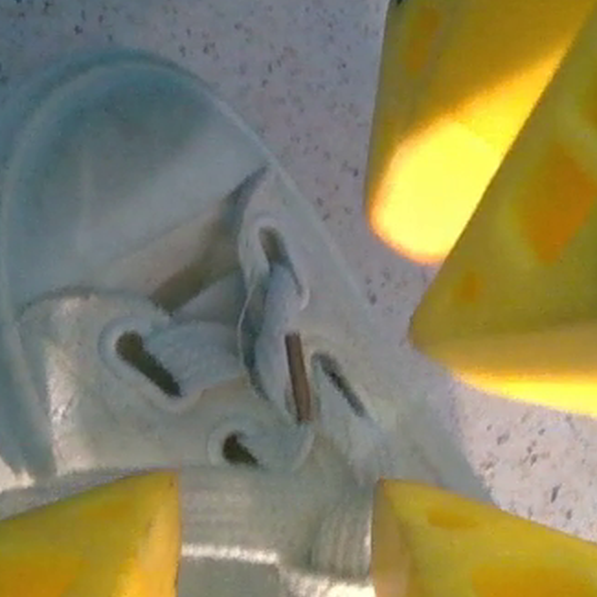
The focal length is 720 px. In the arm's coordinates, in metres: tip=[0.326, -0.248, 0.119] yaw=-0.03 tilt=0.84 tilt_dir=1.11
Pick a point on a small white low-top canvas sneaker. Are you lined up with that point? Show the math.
Small white low-top canvas sneaker: pixel (92, 210)
Where the gripper would land if lowered vertically: (202, 502)
Error right in the image ≈ -0.017 m
Error up in the image ≈ 0.057 m
Image right, in the arm's axes = (cos(yaw), sin(yaw)) = (cos(-0.03), sin(-0.03)) = (1.000, -0.030)
Image up, in the arm's axes = (-sin(yaw), cos(yaw)) = (0.030, 1.000)
Move = error right * image right + error up * image up = -0.017 * (1.000, -0.030) + 0.057 * (0.030, 1.000) = (-0.015, 0.058) m
New position = tip + move = (0.326, -0.248) + (-0.015, 0.058) = (0.311, -0.190) m
Length of the move = sqrt((-0.015)^2 + 0.058^2) = 0.060 m
Lined up (within 0.02 m)? 0.060 >= 0.02, so no
